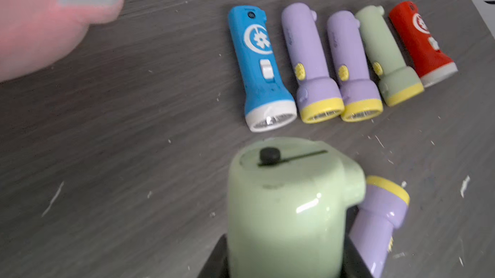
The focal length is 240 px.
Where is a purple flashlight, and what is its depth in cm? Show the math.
Pixel: (360, 94)
Endpoints: (345, 10), (363, 119)
Size in the image = sqrt((363 - 345)^2 + (119 - 10)^2) = 110 px
True size: about 12.1 cm
Distance = focal length * true size / size in the image = 240 * 12.1 / 110 = 26.4 cm
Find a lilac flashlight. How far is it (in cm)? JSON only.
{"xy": [382, 212], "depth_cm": 22.8}
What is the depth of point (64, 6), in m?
0.145
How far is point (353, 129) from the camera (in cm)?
28.7
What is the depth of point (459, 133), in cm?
35.7
